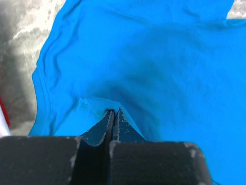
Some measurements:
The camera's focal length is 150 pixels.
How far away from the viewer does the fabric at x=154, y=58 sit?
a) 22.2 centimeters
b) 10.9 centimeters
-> a) 22.2 centimeters
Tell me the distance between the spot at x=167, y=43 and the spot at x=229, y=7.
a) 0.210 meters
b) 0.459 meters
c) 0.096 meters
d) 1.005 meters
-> c) 0.096 meters
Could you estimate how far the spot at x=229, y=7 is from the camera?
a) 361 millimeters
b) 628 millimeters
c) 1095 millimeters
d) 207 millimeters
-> d) 207 millimeters
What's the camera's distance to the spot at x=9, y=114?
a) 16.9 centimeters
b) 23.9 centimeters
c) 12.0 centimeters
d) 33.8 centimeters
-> b) 23.9 centimeters
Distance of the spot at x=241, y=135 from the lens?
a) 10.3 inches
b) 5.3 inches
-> a) 10.3 inches
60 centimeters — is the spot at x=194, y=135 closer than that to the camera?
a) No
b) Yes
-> b) Yes
